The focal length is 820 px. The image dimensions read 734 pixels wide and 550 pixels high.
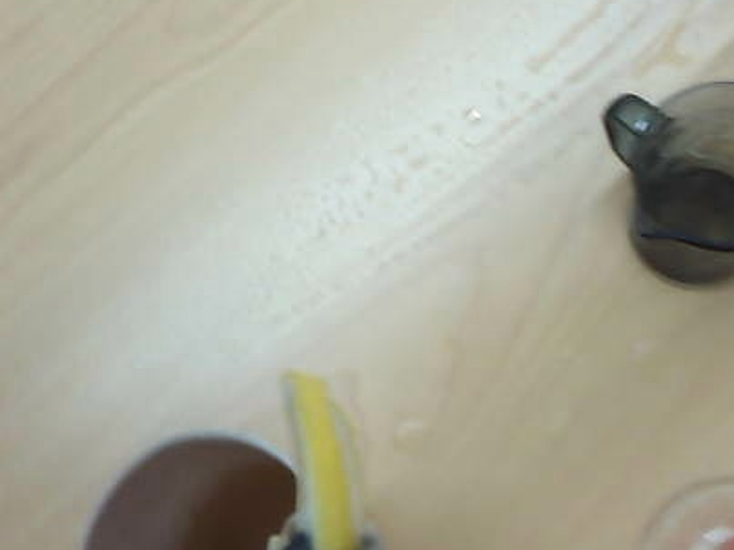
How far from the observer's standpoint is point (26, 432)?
357mm

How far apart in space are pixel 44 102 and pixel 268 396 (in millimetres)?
183

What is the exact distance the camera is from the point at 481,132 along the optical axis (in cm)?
34.7

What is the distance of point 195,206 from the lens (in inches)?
14.45

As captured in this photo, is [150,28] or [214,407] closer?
[214,407]

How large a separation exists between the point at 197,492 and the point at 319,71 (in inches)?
7.56

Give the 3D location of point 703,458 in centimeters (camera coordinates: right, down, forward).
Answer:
(12.2, 6.6, 29.7)

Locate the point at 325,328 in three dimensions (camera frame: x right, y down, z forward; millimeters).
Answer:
(-17, 22, 340)

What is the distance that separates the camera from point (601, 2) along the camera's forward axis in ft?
1.147

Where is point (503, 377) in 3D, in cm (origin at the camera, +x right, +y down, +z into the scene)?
(5.3, 4.0, 31.9)

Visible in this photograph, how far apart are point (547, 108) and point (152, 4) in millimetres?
198

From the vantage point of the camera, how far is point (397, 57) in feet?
1.196

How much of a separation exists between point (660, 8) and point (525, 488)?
0.207 meters

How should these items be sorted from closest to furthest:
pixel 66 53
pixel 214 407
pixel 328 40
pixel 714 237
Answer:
pixel 714 237, pixel 214 407, pixel 328 40, pixel 66 53

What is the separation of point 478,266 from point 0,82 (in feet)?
0.821

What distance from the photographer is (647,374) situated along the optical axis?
1.011 feet

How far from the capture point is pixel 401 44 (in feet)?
1.200

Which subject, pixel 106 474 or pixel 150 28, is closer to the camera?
pixel 106 474

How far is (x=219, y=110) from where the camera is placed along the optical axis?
1.237 ft

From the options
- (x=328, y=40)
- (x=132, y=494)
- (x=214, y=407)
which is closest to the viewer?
(x=132, y=494)

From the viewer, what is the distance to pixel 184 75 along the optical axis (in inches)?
15.19

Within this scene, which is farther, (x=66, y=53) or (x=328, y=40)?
(x=66, y=53)

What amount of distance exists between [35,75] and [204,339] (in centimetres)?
16.2
